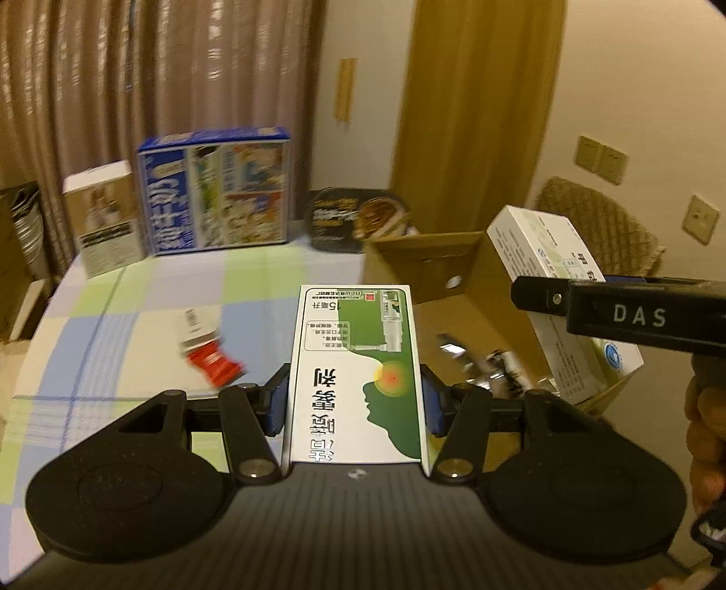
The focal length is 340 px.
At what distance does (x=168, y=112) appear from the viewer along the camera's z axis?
1.118 metres

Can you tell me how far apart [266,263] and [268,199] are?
0.398 feet

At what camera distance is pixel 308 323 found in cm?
14.8

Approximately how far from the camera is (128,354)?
0.394 meters

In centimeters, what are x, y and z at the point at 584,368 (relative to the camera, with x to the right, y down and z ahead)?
(12.5, 4.4, 15.3)

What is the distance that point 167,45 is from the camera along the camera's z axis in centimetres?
94.3

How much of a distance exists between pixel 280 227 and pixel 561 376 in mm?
579

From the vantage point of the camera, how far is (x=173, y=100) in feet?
3.625

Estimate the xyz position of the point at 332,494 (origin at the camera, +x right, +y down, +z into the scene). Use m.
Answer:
(-0.004, 0.038, 0.054)

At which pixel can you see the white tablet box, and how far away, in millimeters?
[545,245], 186 millimeters

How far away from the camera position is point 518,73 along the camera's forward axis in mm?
706

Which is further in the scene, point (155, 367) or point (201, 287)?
point (201, 287)

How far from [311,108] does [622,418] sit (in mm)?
1639

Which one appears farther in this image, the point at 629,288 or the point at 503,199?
the point at 503,199

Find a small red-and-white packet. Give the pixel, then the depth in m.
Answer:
[207,354], 0.401 m

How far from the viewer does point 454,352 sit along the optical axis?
405 mm

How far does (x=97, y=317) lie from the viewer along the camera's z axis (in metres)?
0.434

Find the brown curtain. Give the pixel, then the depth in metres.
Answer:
(159, 68), 0.983 metres

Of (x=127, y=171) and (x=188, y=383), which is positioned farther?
(x=127, y=171)

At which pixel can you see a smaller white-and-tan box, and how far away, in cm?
[107, 218], 48.0 cm

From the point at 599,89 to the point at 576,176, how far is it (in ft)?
0.902

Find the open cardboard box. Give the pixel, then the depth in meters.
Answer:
(436, 272), 0.538 meters

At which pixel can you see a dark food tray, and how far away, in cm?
(359,218), 64.9 cm
